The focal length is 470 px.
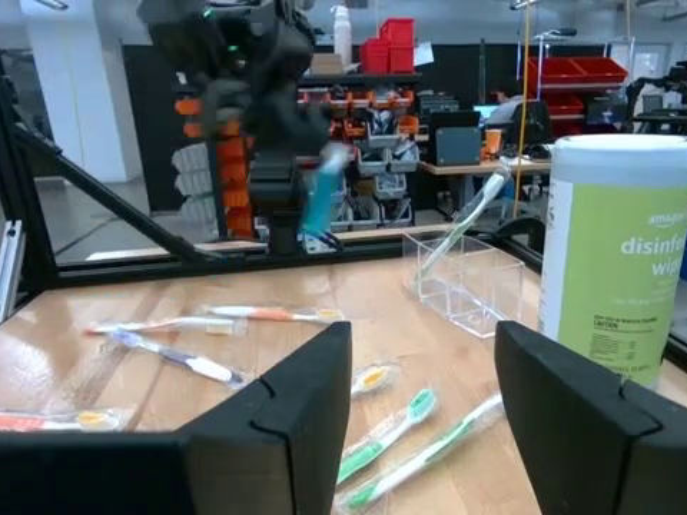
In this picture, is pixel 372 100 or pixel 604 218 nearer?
pixel 604 218

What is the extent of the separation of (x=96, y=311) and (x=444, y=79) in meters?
4.792

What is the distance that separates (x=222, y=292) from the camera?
670mm

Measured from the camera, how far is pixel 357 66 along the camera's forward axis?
2.340 metres

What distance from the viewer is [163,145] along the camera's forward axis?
12.639ft

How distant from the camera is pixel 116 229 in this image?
12.918 ft

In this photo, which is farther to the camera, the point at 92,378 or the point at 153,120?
the point at 153,120

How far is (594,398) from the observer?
6.5cm

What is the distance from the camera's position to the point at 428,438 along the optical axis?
1.146 feet

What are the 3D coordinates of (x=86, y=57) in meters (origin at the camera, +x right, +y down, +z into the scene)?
(-2.577, -2.011, 4.832)

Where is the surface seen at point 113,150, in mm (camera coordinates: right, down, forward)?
(-2430, -1133, 5088)

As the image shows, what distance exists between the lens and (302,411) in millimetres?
64

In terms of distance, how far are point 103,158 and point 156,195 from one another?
61.89 inches

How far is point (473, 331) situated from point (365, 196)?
196.8 centimetres

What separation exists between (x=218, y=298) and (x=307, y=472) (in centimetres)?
60.4

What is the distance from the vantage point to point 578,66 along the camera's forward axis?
4.360 metres

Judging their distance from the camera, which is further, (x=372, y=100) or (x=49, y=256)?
(x=372, y=100)

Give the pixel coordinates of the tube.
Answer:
[319,193]
